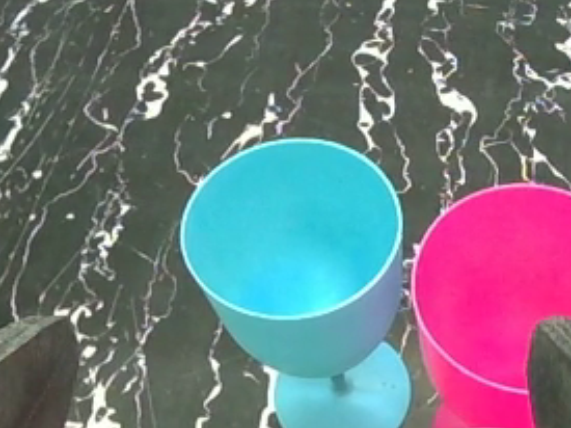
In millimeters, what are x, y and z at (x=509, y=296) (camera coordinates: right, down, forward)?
(95, 35, 341)

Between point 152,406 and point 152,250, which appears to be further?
point 152,250

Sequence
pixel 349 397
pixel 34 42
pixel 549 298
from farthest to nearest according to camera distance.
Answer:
1. pixel 34 42
2. pixel 349 397
3. pixel 549 298

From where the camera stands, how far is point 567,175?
495 mm

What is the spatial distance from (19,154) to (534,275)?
390 mm

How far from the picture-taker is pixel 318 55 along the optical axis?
0.592 meters

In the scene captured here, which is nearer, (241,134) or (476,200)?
(476,200)

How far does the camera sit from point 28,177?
1.874ft

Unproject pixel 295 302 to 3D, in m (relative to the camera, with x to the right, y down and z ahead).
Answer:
(0.005, 0.041, 0.376)

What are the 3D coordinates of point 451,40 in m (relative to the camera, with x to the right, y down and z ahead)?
(0.118, -0.123, 0.578)

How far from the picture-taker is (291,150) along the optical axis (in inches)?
13.06

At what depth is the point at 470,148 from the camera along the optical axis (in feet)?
1.706

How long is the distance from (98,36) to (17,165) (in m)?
0.129

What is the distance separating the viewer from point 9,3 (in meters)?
0.687

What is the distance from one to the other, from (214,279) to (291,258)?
52mm

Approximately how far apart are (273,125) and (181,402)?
201 mm

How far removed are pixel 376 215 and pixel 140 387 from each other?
0.671 ft

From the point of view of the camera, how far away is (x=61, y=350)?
0.149m

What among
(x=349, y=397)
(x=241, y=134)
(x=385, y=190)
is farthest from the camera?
(x=241, y=134)

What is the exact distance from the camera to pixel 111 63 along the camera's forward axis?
62.3 centimetres

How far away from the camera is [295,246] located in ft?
1.201

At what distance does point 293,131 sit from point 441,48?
0.123 metres

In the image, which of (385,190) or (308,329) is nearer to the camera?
(308,329)
